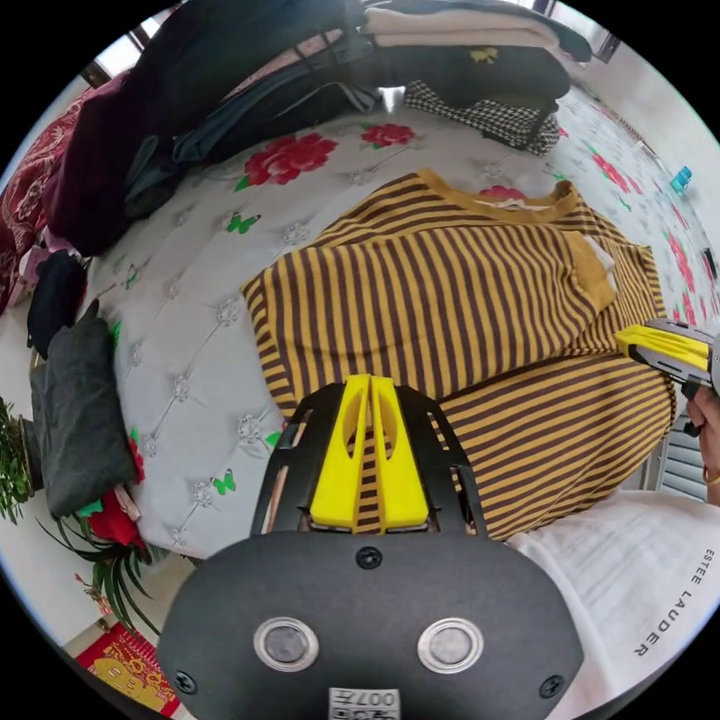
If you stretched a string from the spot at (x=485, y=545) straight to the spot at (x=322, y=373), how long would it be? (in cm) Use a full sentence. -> A straight line from the spot at (x=485, y=545) to the spot at (x=322, y=373) would be 19.3 cm long.
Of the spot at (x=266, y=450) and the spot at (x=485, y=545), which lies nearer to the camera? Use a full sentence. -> The spot at (x=266, y=450) and the spot at (x=485, y=545) differ in depth, and the closer of them is the spot at (x=485, y=545).
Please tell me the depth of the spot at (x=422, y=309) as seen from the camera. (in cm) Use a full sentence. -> Seen from the camera, the spot at (x=422, y=309) lies at a depth of 21.2 cm.
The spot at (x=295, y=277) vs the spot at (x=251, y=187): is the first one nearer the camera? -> yes
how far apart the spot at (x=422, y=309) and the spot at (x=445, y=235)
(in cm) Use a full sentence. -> The actual distance between the spot at (x=422, y=309) and the spot at (x=445, y=235) is close to 8.6 cm.
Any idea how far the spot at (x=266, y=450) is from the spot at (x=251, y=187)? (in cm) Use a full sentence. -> The 3D distance between the spot at (x=266, y=450) and the spot at (x=251, y=187) comes to 36.8 cm.
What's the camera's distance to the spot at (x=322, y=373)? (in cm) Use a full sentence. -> The camera sees the spot at (x=322, y=373) at a depth of 21.9 cm.
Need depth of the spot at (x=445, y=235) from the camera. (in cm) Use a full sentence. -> The distance from the camera to the spot at (x=445, y=235) comes out to 21.2 cm.
